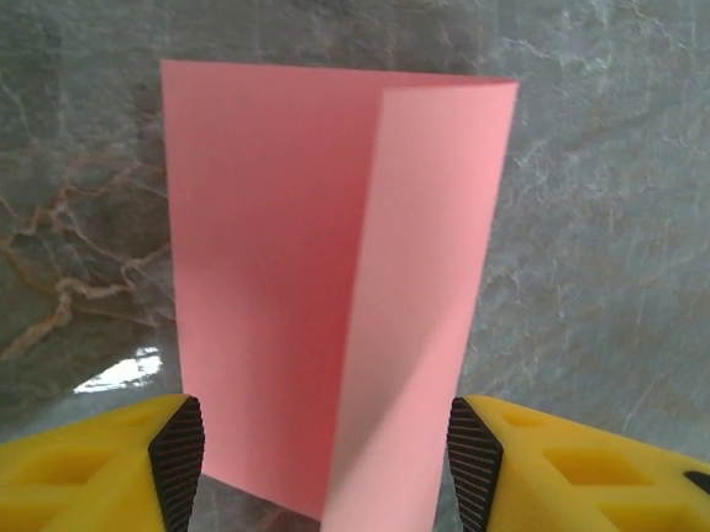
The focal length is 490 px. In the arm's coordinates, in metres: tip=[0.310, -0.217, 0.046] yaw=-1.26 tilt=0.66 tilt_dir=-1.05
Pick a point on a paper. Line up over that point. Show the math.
Paper: pixel (298, 164)
Spot straight below the gripper: (275, 373)
Gap right in the image ≈ 0.005 m
Gap up in the image ≈ 0.047 m
Image right, in the arm's axes = (cos(yaw), sin(yaw)) = (cos(-1.26), sin(-1.26)) = (0.306, -0.952)
Image up, in the arm's axes = (-sin(yaw), cos(yaw)) = (0.952, 0.306)
Move = gap right × image right + gap up × image up = 0.005 × (0.306, -0.952) + 0.047 × (0.952, 0.306) = (0.046, 0.010) m
Goal = tip + move = (0.310, -0.217) + (0.046, 0.010) = (0.356, -0.207) m
Distance to move = √(0.046² + 0.010²) = 0.047 m
Lined up to begin with (within 0.02 m)? 0.047 ≥ 0.02, so no
